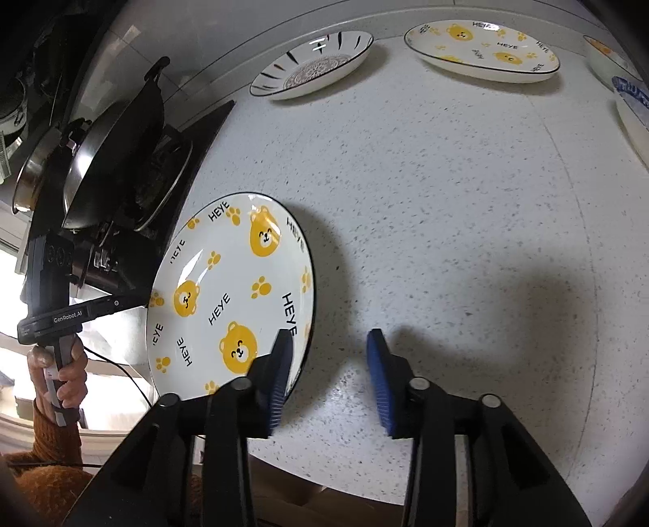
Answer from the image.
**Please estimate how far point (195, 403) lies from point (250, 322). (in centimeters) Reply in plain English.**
In the real scene, point (195, 403) and point (250, 322) are separated by 10.9 cm, point to point.

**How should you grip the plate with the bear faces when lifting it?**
Gently, by its rim

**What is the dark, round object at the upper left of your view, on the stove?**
A wok-like pan

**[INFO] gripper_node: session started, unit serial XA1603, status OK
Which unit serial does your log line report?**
XA1603

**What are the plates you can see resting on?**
A white speckled countertop

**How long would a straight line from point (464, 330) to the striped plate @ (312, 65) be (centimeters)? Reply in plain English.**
Point (464, 330) and the striped plate @ (312, 65) are 40.4 cm apart.

